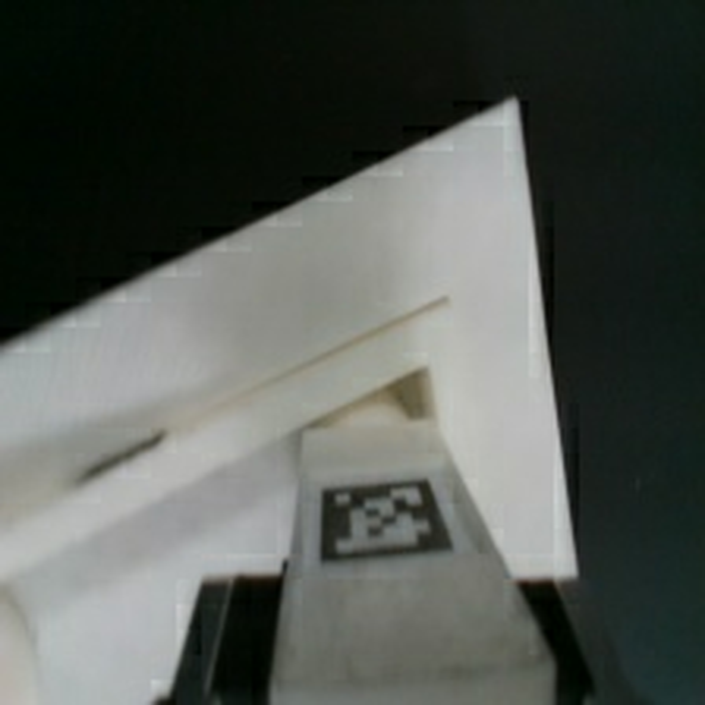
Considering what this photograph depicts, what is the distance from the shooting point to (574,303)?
0.456 ft

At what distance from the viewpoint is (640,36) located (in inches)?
5.20

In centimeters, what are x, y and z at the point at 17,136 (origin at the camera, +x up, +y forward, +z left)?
(3.2, 13.4, 9.1)

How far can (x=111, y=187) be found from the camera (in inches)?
5.31

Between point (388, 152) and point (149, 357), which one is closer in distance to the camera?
point (149, 357)

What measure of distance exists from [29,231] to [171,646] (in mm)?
76

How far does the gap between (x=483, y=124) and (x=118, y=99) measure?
0.10 m

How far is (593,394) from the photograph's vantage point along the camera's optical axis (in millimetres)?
141

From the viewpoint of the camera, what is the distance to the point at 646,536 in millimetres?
146

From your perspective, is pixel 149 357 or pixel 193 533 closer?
pixel 149 357

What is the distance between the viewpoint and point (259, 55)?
0.434ft

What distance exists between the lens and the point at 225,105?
133mm

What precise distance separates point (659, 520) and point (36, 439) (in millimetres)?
165

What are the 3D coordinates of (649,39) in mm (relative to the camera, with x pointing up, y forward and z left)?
(46, 132, -78)

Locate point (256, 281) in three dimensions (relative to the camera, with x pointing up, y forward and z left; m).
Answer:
(0.008, 0.111, 0.023)

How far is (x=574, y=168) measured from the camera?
5.33 inches

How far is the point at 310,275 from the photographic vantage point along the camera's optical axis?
111 millimetres

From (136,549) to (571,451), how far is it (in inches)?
4.94

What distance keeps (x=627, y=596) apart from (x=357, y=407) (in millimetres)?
91
